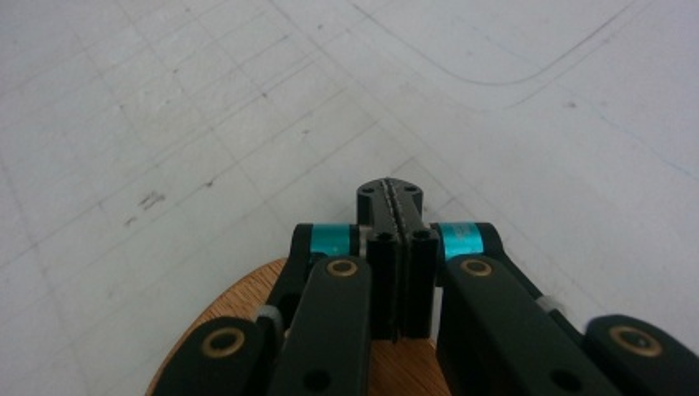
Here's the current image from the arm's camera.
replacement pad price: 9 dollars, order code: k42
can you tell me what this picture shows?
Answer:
a black robot gripper with teal parts is over a rounded wooden-looking object on a pale surface marked with faint lines.
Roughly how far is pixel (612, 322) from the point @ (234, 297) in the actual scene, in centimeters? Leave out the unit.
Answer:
7.9
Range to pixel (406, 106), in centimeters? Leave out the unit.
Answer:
12.8
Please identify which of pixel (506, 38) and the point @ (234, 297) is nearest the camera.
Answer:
point @ (234, 297)
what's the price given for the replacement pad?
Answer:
the replacement pad costs 9 dollars.
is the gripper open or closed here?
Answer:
the gripper is closed, with its two jaws pressed together.
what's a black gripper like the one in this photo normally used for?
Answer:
it's normally used for grabbing and holding objects.
